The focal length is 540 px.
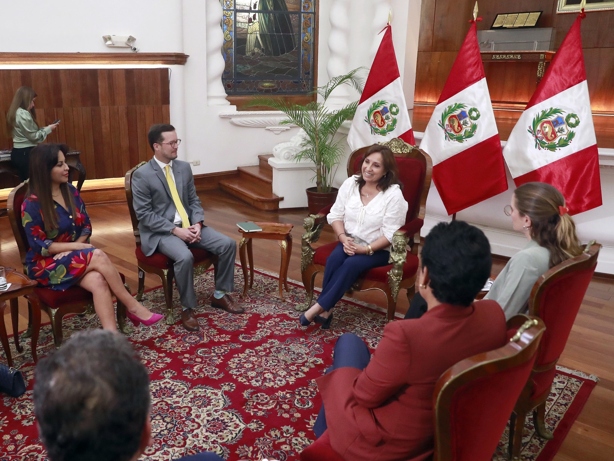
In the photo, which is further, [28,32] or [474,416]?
[28,32]

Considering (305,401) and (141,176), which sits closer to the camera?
(305,401)

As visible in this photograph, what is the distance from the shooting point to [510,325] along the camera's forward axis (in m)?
1.76

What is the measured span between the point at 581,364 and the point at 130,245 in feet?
12.9

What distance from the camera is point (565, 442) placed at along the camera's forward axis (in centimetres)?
256

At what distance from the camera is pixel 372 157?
3.64 m

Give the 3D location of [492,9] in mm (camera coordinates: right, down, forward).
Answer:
(2825, -3353, 8284)

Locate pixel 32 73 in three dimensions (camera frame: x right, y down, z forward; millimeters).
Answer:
(-3040, -1737, 5942)

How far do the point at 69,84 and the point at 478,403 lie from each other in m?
6.13

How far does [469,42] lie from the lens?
14.7 ft

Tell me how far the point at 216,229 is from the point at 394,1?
11.1ft

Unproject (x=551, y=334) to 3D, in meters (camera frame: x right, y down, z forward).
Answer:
(0.99, 0.42, 2.21)

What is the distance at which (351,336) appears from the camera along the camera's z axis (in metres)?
2.27

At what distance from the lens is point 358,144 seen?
530cm

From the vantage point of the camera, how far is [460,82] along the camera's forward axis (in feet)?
15.0

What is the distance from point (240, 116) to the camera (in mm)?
7524

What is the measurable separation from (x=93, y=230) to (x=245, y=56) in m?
3.45

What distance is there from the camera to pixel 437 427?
4.83 ft

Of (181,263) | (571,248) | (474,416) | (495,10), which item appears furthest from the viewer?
(495,10)

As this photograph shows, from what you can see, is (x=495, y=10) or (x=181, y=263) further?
(x=495, y=10)

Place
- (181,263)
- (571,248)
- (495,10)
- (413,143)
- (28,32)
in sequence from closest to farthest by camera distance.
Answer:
(571,248) → (181,263) → (413,143) → (28,32) → (495,10)

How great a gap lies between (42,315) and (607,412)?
11.6 ft

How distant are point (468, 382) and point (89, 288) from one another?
246 cm
